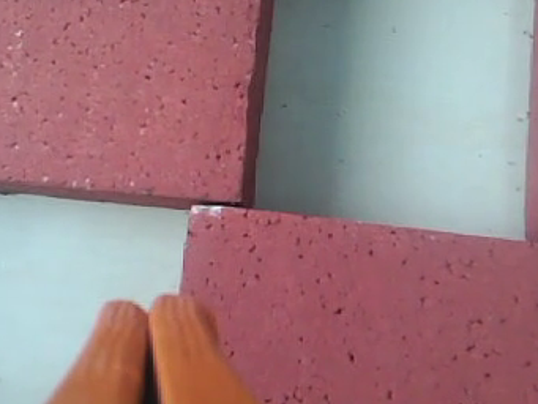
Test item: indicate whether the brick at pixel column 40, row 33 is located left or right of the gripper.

Left.

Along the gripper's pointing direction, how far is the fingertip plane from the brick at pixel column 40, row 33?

182 millimetres or so.

